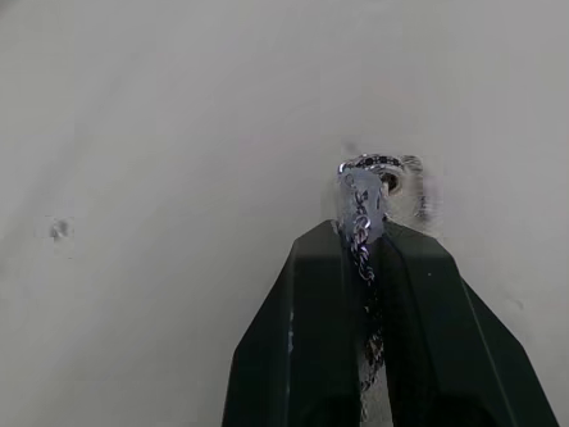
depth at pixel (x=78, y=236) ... 12.0 centimetres.
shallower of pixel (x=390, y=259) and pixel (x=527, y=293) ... Pixel (x=390, y=259).
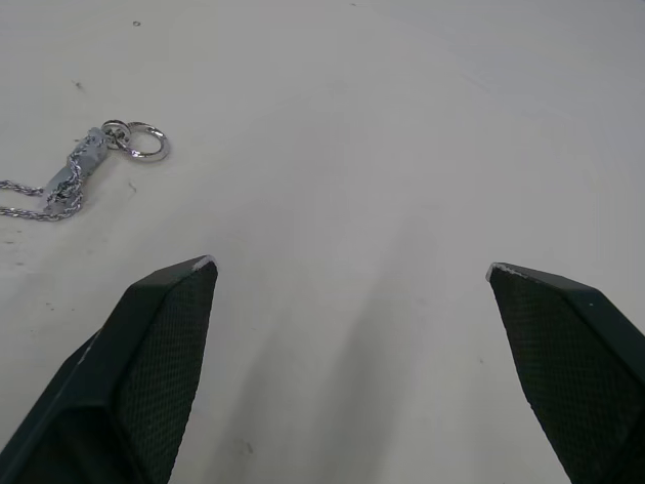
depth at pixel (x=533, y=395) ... 8.3 centimetres.
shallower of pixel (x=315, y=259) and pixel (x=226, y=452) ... Pixel (x=226, y=452).
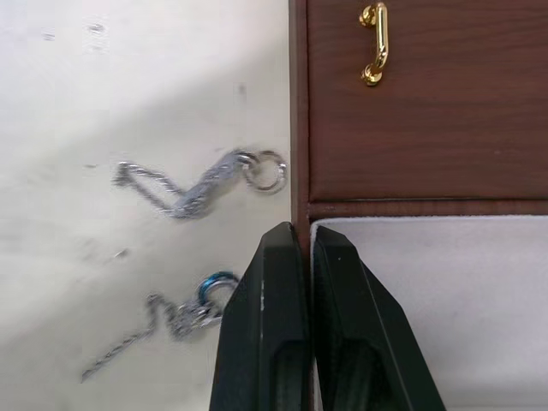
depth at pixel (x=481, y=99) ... 9.0 centimetres.
